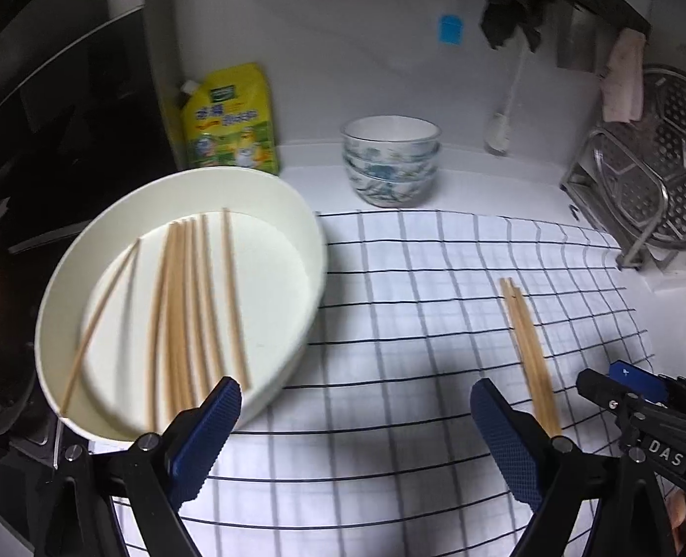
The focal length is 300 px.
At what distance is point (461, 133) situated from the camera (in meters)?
0.413

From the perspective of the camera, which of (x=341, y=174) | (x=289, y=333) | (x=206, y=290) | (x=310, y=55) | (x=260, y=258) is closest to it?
(x=289, y=333)

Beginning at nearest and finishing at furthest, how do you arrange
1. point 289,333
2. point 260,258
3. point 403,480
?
point 403,480 → point 289,333 → point 260,258

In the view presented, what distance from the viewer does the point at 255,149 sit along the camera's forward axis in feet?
1.265

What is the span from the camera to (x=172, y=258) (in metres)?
0.285

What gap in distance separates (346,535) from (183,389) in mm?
167

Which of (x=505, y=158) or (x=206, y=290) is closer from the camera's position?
(x=206, y=290)

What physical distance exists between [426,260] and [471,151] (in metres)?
0.250

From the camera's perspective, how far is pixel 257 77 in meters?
0.327

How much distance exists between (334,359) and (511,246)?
0.260 meters

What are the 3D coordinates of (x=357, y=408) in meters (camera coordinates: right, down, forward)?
(0.011, 0.103, 0.224)

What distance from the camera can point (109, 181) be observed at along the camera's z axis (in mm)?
324

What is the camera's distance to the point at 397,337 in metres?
0.265

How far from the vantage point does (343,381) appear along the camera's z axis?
0.238 m

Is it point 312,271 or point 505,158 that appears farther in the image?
point 505,158

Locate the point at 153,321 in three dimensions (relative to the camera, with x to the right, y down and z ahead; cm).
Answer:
(-17.7, 3.7, 24.0)

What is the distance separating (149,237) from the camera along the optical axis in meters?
0.308

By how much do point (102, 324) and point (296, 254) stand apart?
0.721 ft

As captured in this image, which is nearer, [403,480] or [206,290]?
[403,480]

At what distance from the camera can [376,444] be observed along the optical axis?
0.205 meters

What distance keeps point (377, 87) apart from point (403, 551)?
509mm

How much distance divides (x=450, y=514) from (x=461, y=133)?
490mm

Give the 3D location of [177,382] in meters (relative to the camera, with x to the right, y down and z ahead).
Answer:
(-0.135, 0.081, 0.207)
